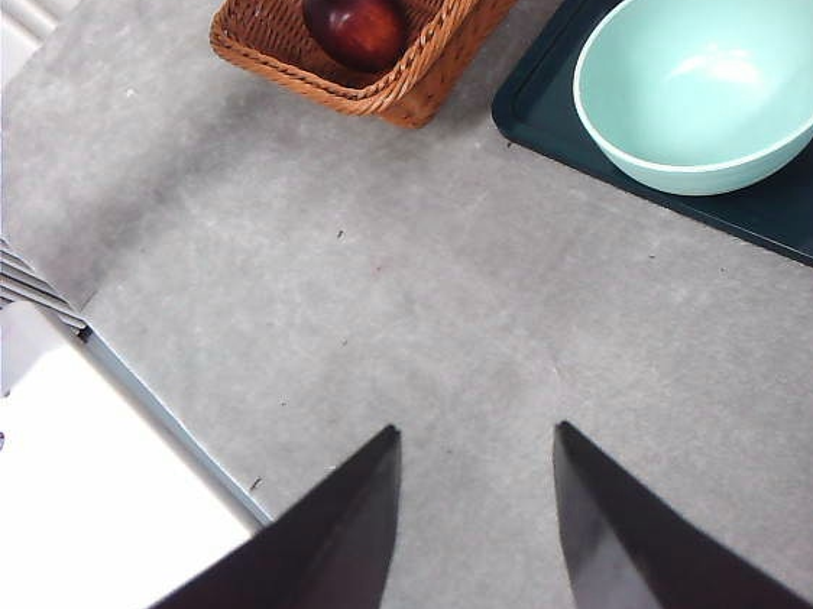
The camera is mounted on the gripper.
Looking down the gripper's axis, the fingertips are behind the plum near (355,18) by 35 cm.
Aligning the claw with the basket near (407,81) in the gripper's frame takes 4 cm to the left and 5 cm up.
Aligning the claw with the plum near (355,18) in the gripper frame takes 8 cm to the left and 8 cm up.
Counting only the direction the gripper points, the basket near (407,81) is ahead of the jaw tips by 28 cm.
